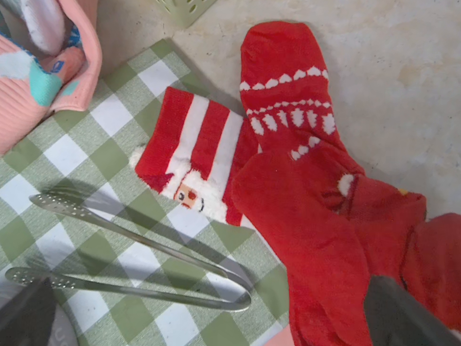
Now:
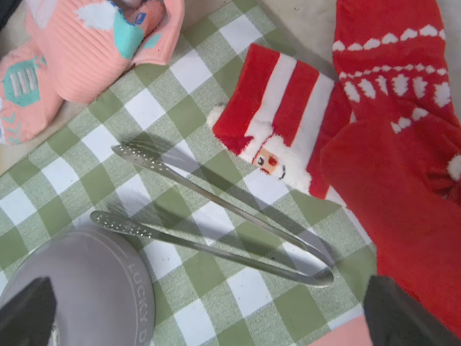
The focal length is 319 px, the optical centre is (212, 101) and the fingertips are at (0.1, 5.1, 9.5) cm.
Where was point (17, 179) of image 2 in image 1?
out of view
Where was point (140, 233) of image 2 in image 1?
[63, 285]
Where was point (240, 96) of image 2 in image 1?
[159, 136]
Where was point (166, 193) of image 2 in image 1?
[90, 239]
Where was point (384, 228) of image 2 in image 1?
[290, 247]
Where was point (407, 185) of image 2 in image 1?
[306, 205]
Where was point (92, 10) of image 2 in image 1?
[5, 59]
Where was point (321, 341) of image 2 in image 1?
out of view
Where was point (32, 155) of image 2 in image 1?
out of view
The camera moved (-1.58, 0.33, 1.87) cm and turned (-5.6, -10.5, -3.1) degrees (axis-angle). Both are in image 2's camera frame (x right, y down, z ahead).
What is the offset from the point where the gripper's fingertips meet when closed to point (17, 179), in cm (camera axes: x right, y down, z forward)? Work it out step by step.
Match in image 1: out of view, so can't triangulate
Depth ≈ 27.6 cm
Right of the camera ≈ -16.9 cm
Down from the camera ≈ 6.2 cm
From the fingertips = (right, down, depth) - fingertips = (-16.9, 6.2, 27.6) - (0.1, 5.1, 9.5) = (-17.0, 1.1, 18.1) cm
Between the fingers? no
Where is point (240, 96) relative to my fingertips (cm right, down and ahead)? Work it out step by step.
Match in image 1: (159, 136)
Lens distortion: small
Without the rotation = (159, 136) rotated by (5.6, 10.5, 3.1) degrees = (217, 103)
Shift in x = 217 - 240 = -23 px
Pixels from centre = 217 - 212 = 5 px
Depth = (focal length · move right - pixels from centre · move ahead) / shift = (319 · (-1.58) - 5 · 1.87) / (-23) = (-504.02 - 9.35) / (-23) = -513.37 / (-23) = 22.3 cm
Right of the camera = (x - centre x) · depth / focal length = (240 - 212) · 22.3 / 319 = 2.0 cm
Down from the camera = (y - centre y) · depth / focal length = (96 - 101) · 22.3 / 319 = -0.3 cm
From the fingertips = (right, down, depth) - fingertips = (2.0, -0.3, 22.3) - (0.1, 5.1, 9.5) = (1.9, -5.4, 12.8) cm
Between the fingers? no
